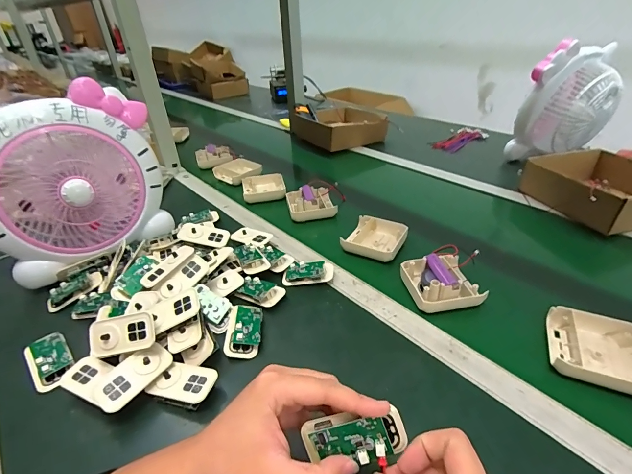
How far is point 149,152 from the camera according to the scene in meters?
0.569

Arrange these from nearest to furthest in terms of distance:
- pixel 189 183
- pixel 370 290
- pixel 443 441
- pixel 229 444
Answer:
pixel 443 441 → pixel 229 444 → pixel 370 290 → pixel 189 183

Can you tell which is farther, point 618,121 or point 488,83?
point 488,83

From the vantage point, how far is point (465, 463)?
0.202 metres

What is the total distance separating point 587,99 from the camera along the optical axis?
72.7cm

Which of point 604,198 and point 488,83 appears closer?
point 604,198

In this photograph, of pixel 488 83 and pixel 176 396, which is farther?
pixel 488 83

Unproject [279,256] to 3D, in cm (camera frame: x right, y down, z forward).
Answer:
(-5.7, 3.0, 54.1)

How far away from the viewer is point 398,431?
0.258 metres

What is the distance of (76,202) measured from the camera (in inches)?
19.67

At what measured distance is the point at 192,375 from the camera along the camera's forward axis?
0.376m

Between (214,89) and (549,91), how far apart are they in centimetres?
137.7

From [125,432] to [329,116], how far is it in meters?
0.987

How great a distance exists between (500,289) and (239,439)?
534 mm

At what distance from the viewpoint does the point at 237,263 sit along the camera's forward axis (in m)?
0.539

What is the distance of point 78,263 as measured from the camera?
0.531 meters

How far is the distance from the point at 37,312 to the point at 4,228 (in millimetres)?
137

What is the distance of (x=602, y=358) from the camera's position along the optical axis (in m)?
0.388

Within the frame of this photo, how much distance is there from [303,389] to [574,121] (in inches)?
33.18

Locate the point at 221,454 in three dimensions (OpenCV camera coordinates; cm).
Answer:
(-6.5, 14.9, 23.8)

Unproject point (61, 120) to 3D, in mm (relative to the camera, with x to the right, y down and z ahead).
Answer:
(-355, -162, 484)

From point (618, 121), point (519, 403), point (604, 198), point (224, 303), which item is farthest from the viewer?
point (618, 121)

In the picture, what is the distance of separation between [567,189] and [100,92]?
0.785 meters
